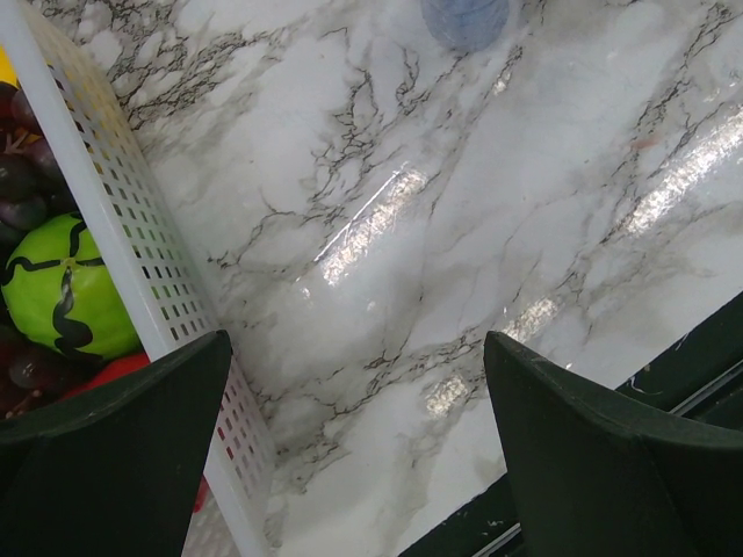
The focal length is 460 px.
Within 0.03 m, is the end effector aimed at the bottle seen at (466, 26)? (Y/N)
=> N
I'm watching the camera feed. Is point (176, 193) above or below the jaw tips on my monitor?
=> Above.
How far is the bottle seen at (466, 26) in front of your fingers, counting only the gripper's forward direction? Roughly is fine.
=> Approx. 7 in.
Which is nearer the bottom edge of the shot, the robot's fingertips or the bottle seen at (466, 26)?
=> The robot's fingertips.
